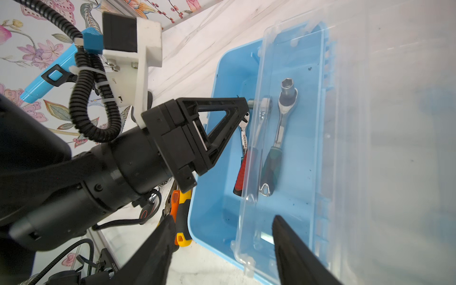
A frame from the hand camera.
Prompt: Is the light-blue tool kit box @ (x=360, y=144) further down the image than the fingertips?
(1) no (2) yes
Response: 1

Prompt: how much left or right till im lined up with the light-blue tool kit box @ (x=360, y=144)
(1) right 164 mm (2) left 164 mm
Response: 1

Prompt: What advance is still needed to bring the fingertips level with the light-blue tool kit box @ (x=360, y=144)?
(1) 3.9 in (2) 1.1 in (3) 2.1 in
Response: 1

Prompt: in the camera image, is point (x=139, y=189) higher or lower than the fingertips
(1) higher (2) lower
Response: 1

